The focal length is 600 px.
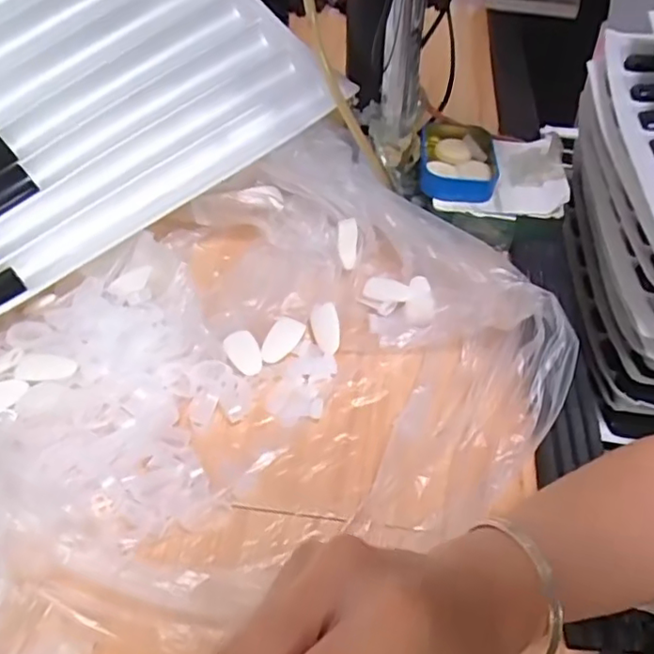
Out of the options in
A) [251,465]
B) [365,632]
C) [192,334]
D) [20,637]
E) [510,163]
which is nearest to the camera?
[365,632]

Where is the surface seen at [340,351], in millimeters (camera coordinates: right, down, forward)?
(11, 20, 482)

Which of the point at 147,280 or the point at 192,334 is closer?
the point at 192,334

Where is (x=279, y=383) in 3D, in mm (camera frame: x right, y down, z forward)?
(-36, 43, 453)

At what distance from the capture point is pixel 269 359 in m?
0.466

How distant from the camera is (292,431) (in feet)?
1.400

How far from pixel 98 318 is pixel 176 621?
23.9 cm

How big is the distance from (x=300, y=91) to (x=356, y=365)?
0.302m

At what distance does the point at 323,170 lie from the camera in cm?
54.3

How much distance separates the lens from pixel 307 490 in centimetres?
39.7

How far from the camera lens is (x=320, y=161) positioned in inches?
21.66

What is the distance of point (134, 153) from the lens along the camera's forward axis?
21.07 inches

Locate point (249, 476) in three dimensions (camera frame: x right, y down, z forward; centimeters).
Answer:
(-5.2, 10.0, 39.9)

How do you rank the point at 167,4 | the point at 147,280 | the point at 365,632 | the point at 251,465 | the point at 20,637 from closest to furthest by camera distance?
the point at 365,632 < the point at 20,637 < the point at 251,465 < the point at 147,280 < the point at 167,4

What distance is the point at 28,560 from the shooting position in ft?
1.134

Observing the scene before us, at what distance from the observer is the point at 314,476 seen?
1.322ft

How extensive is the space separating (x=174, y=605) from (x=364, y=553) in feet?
0.646

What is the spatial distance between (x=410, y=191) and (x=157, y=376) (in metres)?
0.295

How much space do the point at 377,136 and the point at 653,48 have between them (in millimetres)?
286

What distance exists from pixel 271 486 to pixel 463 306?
201 mm

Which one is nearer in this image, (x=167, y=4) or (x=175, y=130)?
(x=175, y=130)

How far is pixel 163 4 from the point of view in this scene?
660 mm

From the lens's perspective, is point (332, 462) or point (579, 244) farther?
point (579, 244)
